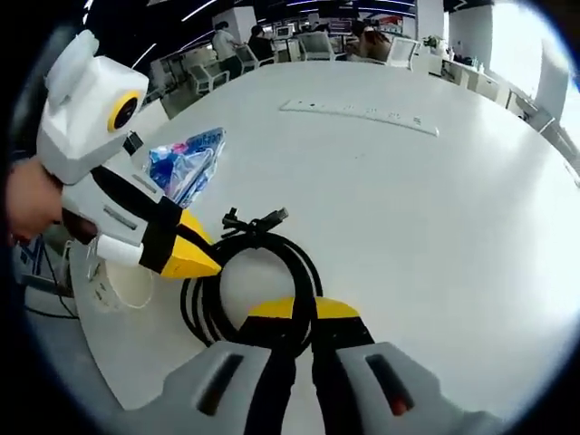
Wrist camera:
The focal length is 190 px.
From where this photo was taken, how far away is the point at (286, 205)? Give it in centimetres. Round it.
19 centimetres
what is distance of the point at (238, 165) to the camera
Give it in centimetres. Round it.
25 centimetres
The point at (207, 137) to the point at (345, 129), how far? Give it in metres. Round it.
0.22 metres
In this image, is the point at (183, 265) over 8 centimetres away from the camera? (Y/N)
Y
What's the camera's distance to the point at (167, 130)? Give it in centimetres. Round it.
43 centimetres
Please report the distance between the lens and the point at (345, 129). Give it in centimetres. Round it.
26 centimetres
